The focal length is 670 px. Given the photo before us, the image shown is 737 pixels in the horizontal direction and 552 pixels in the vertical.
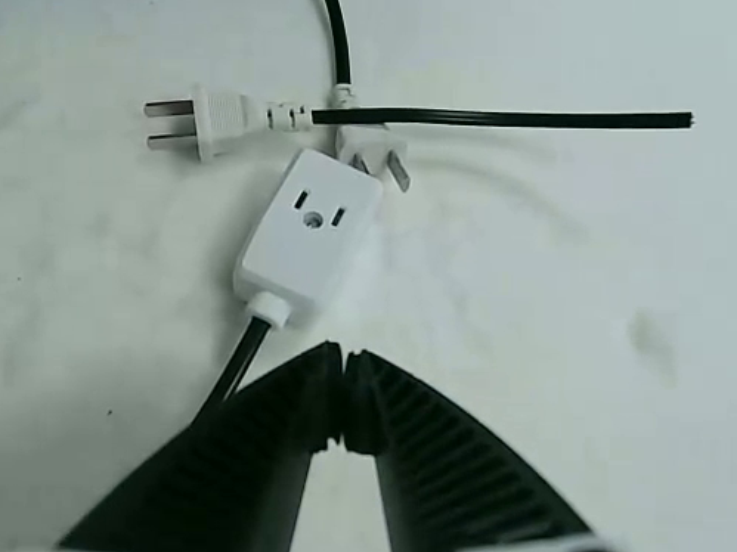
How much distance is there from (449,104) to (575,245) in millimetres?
70

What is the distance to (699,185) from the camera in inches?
10.32

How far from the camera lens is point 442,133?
24.4 centimetres

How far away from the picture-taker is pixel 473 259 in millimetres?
222

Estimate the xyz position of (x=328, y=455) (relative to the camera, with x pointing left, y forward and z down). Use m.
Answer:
(0.011, 0.182, 0.049)

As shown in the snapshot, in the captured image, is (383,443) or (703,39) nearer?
(383,443)

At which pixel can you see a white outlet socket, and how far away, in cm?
[309, 228], 19.0 cm

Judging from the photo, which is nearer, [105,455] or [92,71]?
[105,455]

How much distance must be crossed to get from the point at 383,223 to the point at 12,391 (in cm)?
11.7

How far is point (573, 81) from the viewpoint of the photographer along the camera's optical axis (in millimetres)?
273

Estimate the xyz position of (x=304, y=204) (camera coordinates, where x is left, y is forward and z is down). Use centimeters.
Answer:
(1.8, 19.3, -2.1)

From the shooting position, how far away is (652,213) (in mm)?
249

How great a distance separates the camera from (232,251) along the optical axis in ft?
0.664

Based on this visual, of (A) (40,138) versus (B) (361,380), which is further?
(A) (40,138)

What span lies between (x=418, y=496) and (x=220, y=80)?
0.585 feet

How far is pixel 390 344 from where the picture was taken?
20.1 cm

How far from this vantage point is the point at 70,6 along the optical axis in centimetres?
23.0

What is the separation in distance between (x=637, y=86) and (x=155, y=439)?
0.232 m
